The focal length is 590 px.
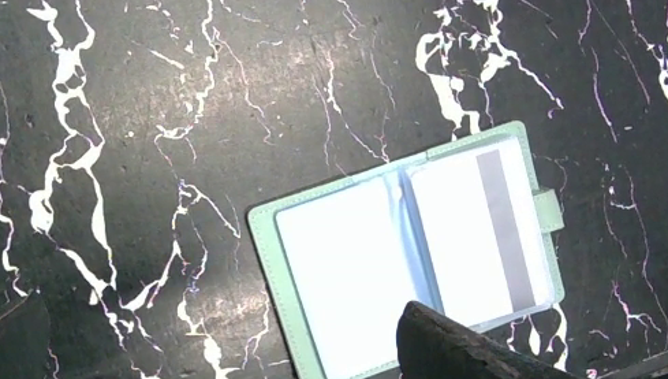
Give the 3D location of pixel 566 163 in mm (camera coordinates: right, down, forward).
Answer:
(127, -13, 360)

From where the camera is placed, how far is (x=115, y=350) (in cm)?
27.8

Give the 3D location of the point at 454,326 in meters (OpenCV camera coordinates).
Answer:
(0.024, 0.028, 0.123)

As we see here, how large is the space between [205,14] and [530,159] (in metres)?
0.19

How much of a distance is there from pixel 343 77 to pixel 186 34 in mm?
83

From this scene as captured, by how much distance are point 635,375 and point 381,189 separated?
0.20 m

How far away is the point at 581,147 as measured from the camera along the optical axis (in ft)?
1.19

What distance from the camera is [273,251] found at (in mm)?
303

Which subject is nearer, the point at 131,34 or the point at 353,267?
the point at 131,34

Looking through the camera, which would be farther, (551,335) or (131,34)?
(551,335)

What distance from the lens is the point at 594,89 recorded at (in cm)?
36.5

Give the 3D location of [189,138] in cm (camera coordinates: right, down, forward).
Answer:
(-7.3, -2.5, 29.1)

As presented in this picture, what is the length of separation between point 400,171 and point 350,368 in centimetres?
10.7

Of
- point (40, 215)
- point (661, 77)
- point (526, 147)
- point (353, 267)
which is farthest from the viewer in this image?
point (661, 77)

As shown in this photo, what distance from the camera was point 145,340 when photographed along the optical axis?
28.3 centimetres

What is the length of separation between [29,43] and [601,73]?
308mm

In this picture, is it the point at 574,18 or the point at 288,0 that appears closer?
the point at 288,0

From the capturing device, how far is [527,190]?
0.33 metres

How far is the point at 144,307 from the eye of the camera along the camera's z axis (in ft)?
0.93

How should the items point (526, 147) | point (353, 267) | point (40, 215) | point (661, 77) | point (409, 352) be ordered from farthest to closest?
point (661, 77)
point (526, 147)
point (353, 267)
point (40, 215)
point (409, 352)

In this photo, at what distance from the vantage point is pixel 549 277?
0.34 metres

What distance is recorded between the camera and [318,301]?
1.011ft

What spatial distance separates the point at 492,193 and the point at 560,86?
3.12 inches
